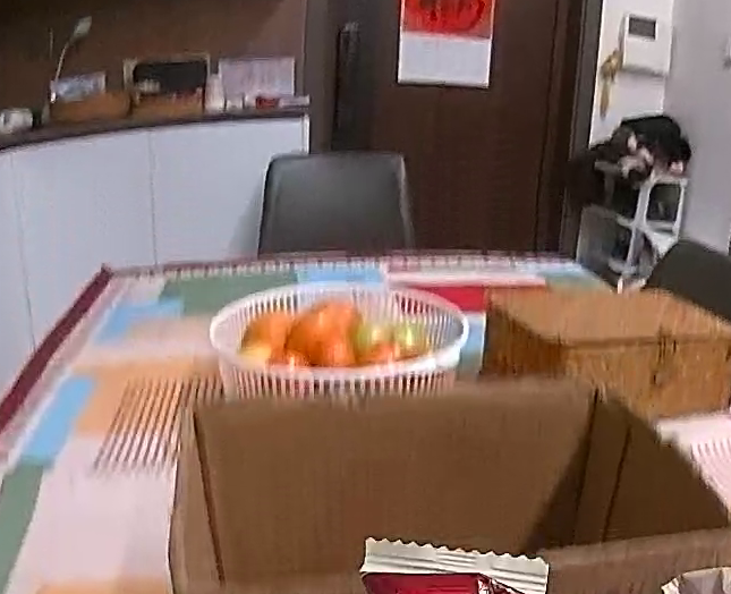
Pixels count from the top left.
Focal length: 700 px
How far back from the lens is the point at (538, 8), in m? Tell me briefly.
=> Looks like 2.42 m.
Depth of the point at (65, 54) from the viewer, in m? Answer in a sentence.
=> I'd say 2.09 m.
Is it the case that the point at (285, 208) is closer to the camera than the point at (137, 404)? Answer yes or no.
=> no
Can you tell how far the point at (635, 322) is from the camera, in m? Tell me briefly.
=> Somewhere near 0.67 m.
How far from the camera would you say the point at (639, 149) is, in m? Answer in a sentence.
=> I'd say 2.23 m.
